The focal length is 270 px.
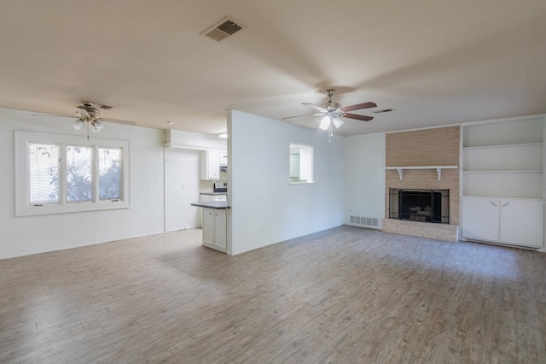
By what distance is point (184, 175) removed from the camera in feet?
23.9

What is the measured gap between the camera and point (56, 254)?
5000mm

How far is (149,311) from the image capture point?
291 cm

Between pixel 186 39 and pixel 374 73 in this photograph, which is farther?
pixel 374 73

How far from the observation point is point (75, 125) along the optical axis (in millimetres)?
4387

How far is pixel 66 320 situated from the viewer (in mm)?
2723

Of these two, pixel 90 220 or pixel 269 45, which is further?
pixel 90 220

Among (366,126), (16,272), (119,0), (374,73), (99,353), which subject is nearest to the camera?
(119,0)

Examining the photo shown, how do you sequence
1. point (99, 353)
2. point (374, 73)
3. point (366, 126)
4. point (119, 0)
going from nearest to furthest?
point (119, 0) < point (99, 353) < point (374, 73) < point (366, 126)

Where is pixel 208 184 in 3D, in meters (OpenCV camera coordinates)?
(-1.86, 0.09, 7.91)

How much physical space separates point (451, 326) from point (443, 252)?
9.58ft

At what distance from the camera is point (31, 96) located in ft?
12.8

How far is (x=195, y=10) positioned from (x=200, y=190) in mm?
6082

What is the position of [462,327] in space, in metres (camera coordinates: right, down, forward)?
(1.80, 1.38, 2.59)

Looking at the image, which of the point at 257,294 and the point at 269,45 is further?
the point at 257,294

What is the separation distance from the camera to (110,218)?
5.95 metres

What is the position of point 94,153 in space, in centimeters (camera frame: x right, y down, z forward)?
(-377, -60, 577)

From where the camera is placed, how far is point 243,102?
14.2 ft

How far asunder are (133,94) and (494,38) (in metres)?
4.19

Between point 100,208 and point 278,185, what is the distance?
12.5ft

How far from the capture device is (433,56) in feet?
8.85

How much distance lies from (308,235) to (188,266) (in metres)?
3.06

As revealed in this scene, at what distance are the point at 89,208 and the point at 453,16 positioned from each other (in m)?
6.51
